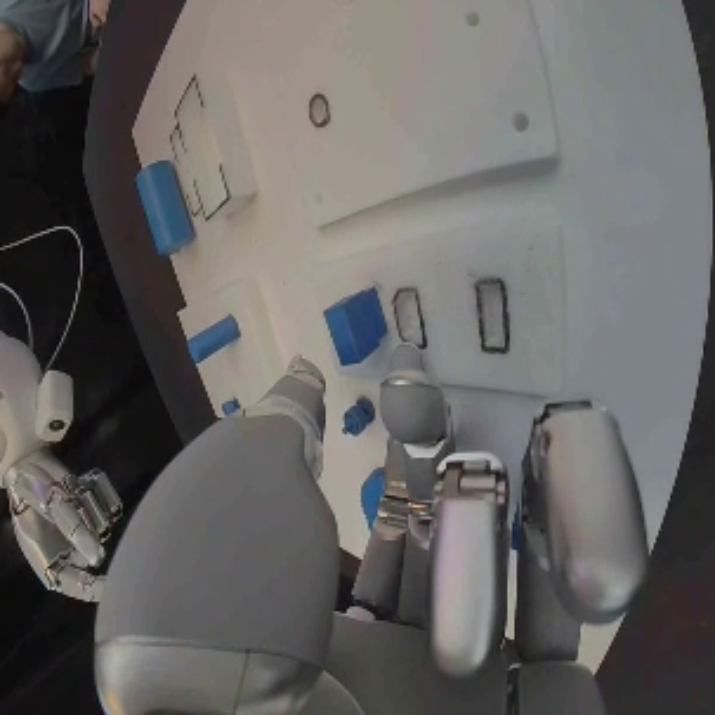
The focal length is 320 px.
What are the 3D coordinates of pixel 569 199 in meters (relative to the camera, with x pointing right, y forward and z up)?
(0.069, 0.090, 0.044)

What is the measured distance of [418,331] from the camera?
13.5cm

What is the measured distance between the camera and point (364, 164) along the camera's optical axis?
124 millimetres

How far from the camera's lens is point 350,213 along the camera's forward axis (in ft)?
0.449

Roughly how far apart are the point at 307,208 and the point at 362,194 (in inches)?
1.27

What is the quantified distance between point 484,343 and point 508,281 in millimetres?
22

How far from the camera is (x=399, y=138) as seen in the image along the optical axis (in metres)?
0.112

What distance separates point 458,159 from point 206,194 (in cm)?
14.8

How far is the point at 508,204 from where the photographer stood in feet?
0.341

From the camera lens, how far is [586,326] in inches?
3.90

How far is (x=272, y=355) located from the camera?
8.45 inches

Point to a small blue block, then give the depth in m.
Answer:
(352, 326), 0.130 m

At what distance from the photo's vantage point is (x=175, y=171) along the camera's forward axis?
0.214 metres

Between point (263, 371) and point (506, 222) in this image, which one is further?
point (263, 371)

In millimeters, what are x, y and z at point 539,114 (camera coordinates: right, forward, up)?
(56, 82, 62)

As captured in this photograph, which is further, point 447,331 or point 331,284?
point 331,284

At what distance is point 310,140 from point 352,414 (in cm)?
11.6

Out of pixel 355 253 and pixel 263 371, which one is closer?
pixel 355 253
